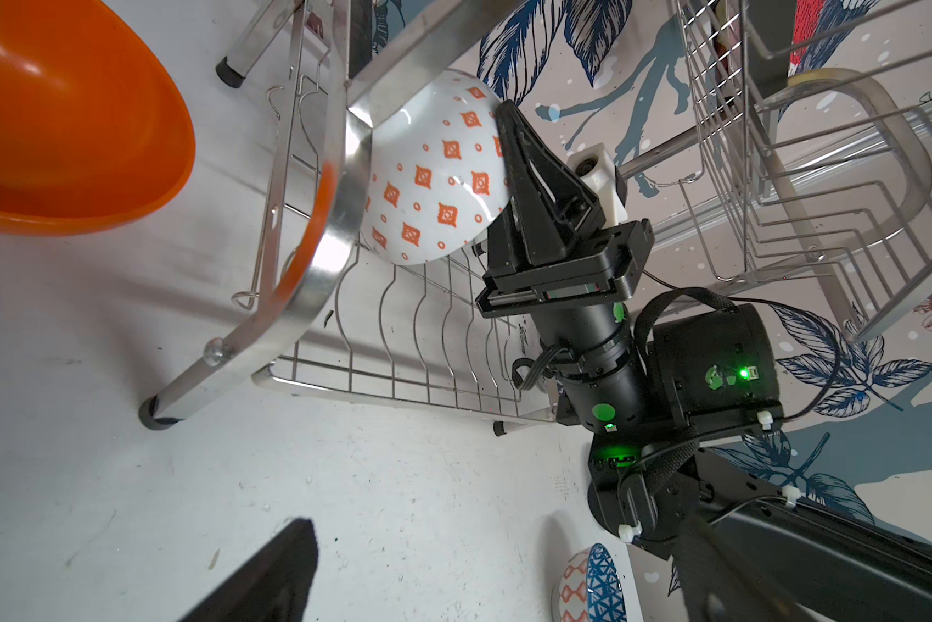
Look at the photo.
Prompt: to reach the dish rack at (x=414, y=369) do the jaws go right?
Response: No.

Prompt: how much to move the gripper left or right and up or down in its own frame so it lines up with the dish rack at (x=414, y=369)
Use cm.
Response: left by 7.1 / down by 10.2

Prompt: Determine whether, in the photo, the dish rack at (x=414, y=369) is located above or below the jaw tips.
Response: Above.

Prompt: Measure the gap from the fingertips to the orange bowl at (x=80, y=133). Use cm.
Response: 23.7

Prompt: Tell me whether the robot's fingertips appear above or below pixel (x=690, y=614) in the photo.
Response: Above.

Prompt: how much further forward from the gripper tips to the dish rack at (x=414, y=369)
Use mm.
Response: 227

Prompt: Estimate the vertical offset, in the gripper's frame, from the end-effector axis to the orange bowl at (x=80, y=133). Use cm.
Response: up by 8.4

